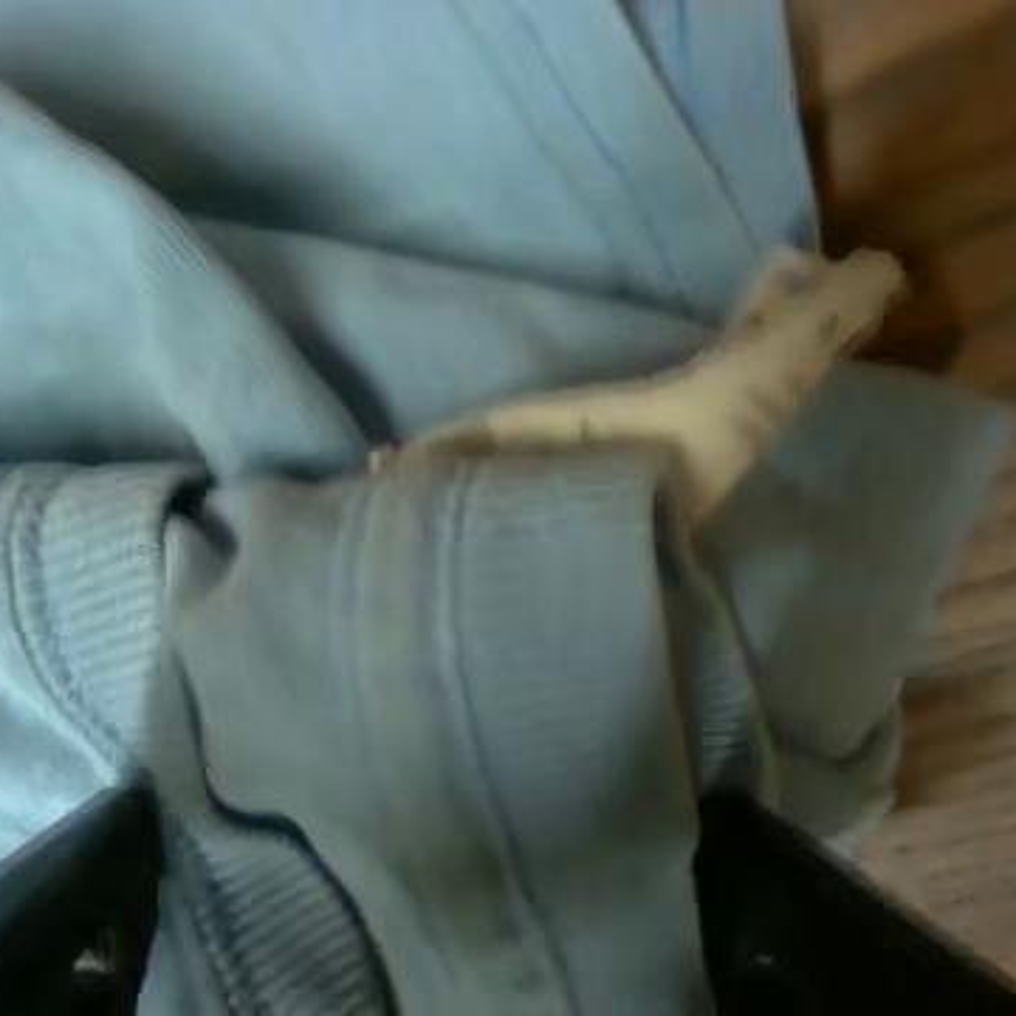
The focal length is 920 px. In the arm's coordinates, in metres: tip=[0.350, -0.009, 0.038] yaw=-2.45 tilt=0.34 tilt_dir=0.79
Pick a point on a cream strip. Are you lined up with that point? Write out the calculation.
Cream strip: pixel (769, 357)
Spot straight below the gripper: (421, 839)
Offset right in the image ≈ 0.027 m
Offset up in the image ≈ 0.047 m
Image right, in the arm's axes = (cos(yaw), sin(yaw)) = (cos(-2.45), sin(-2.45)) = (-0.770, -0.638)
Image up, in the arm's axes = (-sin(yaw), cos(yaw)) = (0.638, -0.770)
Move = offset right × image right + offset up × image up = 0.027 × (-0.770, -0.638) + 0.047 × (0.638, -0.770) = (0.009, -0.053) m
Target = tip + move = (0.350, -0.009) + (0.009, -0.053) = (0.359, -0.062) m
Length of the move = √(0.009² + (-0.053)²) = 0.054 m
Lined up (within 0.02 m)? 0.054 ≥ 0.02, so no
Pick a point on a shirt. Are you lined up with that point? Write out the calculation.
Shirt: pixel (373, 424)
Spot straight below the gripper: (421, 839)
Offset right in the image ≈ -0.016 m
Offset up in the image ≈ 0.034 m
Image right, in the arm's axes = (cos(yaw), sin(yaw)) = (cos(-2.45), sin(-2.45)) = (-0.770, -0.638)
Image up, in the arm's axes = (-sin(yaw), cos(yaw)) = (0.638, -0.770)
Move = offset right × image right + offset up × image up = -0.016 × (-0.770, -0.638) + 0.034 × (0.638, -0.770) = (0.034, -0.016) m
Target = tip + move = (0.350, -0.009) + (0.034, -0.016) = (0.384, -0.025) m
Length of the move = √(0.034² + (-0.016)²) = 0.038 m
Lined up (within 0.02 m)? 0.038 ≥ 0.02, so no
